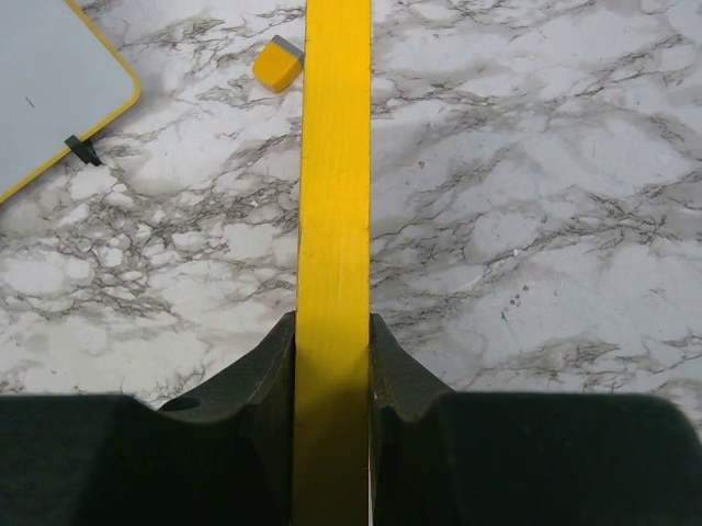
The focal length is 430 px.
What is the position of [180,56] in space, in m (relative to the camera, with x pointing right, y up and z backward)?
(-0.209, 0.254, -0.511)

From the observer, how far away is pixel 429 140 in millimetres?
460

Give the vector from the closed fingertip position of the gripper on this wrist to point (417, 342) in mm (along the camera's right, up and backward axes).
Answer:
(69, -55, -281)

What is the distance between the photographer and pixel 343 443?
0.114 meters

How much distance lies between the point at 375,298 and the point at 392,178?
129 millimetres

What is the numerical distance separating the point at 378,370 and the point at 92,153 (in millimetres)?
517

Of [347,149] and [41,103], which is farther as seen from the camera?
[41,103]

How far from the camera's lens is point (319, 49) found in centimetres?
12.6

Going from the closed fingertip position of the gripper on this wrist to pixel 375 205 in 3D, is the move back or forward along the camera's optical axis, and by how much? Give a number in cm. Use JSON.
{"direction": "forward", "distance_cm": 30.6}

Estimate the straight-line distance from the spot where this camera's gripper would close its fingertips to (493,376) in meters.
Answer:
0.315

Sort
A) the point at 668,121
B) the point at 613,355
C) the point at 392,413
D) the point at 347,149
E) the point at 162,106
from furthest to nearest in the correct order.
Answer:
the point at 162,106 > the point at 668,121 > the point at 613,355 > the point at 347,149 > the point at 392,413

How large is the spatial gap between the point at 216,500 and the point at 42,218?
564 mm

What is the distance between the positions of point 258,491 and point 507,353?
382mm

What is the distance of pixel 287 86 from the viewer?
1.601 ft

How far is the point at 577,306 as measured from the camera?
418 mm

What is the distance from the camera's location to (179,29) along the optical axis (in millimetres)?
517

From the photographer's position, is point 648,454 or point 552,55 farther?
point 552,55

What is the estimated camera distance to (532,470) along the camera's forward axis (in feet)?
0.102

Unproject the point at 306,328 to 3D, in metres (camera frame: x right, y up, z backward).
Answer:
(-0.013, -0.016, -0.117)

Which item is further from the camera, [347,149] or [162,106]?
[162,106]

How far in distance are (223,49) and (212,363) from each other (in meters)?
0.363

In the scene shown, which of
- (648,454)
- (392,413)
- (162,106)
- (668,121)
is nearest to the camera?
(648,454)

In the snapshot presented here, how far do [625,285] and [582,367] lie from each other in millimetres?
91

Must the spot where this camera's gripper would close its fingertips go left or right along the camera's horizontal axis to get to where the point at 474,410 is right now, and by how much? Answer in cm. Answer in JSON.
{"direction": "right", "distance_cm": 1.6}

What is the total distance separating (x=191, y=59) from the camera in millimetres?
508

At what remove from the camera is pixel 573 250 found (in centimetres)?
42.7

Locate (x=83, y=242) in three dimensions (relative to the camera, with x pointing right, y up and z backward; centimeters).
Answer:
(-31.0, 2.9, -48.7)
